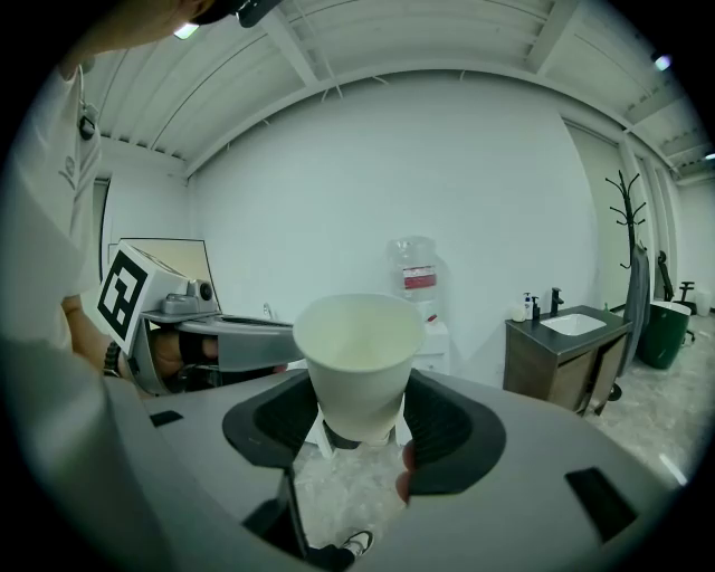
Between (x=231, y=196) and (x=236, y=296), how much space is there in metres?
0.960

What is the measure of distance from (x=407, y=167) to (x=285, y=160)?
93.7 centimetres

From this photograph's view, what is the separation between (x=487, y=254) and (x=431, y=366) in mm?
736

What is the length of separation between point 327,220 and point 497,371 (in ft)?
5.269

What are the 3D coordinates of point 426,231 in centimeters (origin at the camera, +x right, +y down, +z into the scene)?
(40.0, -31.4, 93.8)

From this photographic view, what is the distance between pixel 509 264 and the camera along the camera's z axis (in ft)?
2.759

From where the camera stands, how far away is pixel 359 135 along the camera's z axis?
3.122ft

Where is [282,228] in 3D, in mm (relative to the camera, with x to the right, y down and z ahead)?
(-570, -418, 1157)

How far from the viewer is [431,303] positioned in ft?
2.613

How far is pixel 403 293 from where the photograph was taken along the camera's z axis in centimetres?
80.6

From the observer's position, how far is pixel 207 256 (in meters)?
1.439

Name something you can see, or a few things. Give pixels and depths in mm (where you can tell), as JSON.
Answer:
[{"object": "dispenser", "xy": [420, 294], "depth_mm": 783}, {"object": "cup", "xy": [359, 359]}]

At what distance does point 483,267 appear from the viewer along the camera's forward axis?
0.886 metres

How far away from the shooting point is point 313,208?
1.082m

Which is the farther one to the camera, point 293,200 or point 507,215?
point 293,200

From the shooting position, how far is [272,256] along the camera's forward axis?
1.202 meters
